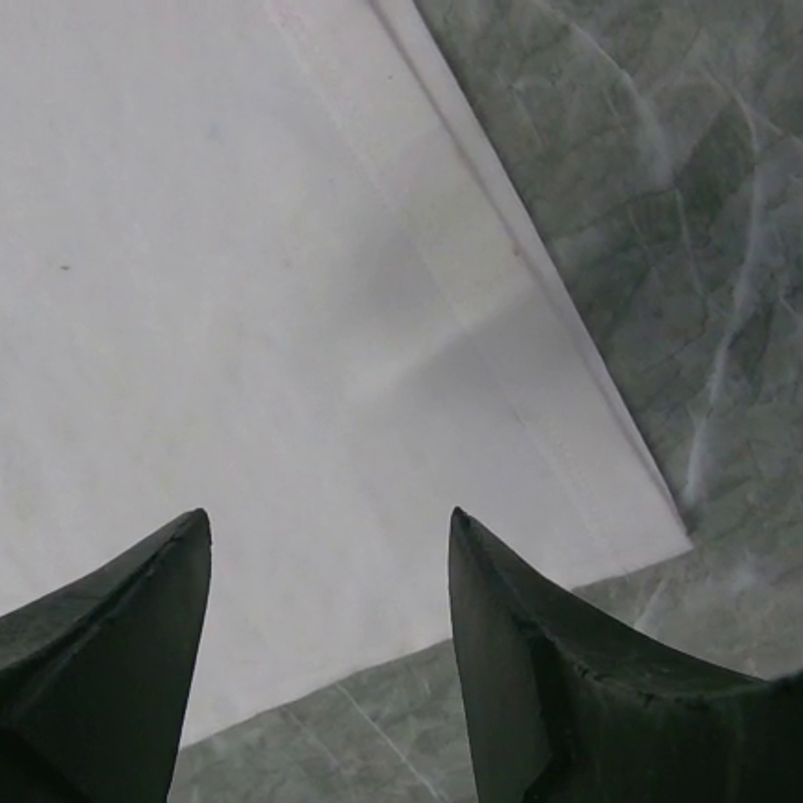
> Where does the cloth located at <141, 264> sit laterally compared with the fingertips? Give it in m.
0.054 m to the left
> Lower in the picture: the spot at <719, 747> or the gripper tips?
the spot at <719, 747>
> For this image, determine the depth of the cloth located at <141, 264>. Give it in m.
0.201 m
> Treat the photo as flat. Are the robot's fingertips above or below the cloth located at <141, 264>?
below
